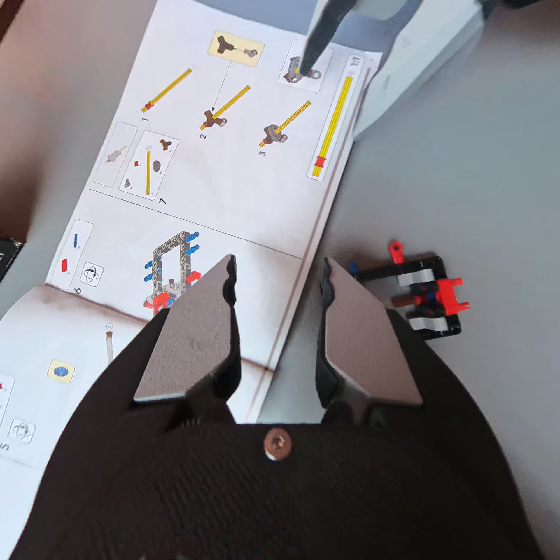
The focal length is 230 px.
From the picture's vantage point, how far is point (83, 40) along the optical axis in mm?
208

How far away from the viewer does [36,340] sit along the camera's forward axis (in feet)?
0.54

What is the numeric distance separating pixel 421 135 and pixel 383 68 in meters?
0.10

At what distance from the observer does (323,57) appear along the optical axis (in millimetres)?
193

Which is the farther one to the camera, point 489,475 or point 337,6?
point 337,6

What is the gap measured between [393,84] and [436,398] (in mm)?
141

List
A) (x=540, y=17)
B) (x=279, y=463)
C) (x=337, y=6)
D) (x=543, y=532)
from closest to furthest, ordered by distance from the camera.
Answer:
(x=279, y=463), (x=337, y=6), (x=543, y=532), (x=540, y=17)

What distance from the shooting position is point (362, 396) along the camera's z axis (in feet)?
0.21

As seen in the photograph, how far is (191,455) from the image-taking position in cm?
4.8

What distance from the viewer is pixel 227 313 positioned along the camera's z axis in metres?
0.09

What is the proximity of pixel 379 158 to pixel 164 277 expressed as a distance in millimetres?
192

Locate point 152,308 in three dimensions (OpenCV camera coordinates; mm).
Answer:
(-97, 22, 178)

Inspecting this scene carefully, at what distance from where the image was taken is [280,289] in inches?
6.94

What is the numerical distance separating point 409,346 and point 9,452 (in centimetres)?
27.5

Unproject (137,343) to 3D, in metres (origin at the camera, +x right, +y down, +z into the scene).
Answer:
(-0.047, 0.021, 0.077)

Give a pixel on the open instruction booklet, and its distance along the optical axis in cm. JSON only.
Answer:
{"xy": [230, 169], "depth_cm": 18.7}

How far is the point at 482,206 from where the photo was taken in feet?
0.59

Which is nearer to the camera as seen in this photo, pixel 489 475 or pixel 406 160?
pixel 489 475
